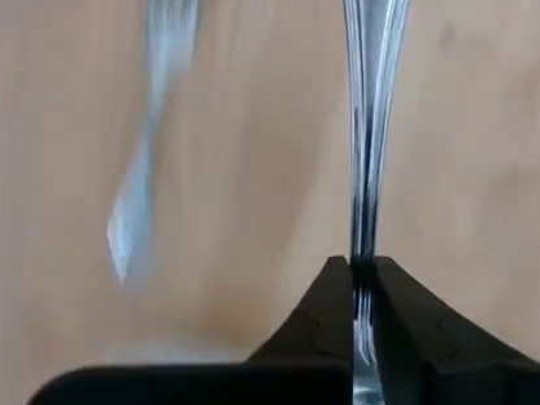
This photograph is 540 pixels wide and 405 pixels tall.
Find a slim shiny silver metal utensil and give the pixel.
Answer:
(370, 97)

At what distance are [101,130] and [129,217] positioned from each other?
0.159 feet

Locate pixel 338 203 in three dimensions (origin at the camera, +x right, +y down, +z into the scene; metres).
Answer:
(0.040, 0.000, 0.241)

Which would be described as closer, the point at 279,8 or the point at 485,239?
the point at 279,8

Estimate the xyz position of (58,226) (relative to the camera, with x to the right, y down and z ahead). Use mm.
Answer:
(-114, 13, 239)

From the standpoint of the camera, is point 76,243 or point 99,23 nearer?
point 99,23

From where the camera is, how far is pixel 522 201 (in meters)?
0.244

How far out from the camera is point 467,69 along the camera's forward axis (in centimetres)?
22.7

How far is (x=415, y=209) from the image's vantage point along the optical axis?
243 millimetres

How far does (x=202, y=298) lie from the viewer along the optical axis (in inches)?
9.88

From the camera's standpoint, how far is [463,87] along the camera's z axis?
0.751 ft

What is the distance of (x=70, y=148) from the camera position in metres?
0.231

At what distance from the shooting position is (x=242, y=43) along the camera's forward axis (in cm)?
22.1

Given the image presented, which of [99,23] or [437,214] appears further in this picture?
[437,214]

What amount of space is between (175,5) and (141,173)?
8.9 cm

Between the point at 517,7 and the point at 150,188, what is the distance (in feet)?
0.755

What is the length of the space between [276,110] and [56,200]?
129 mm

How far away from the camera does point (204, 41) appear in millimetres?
221
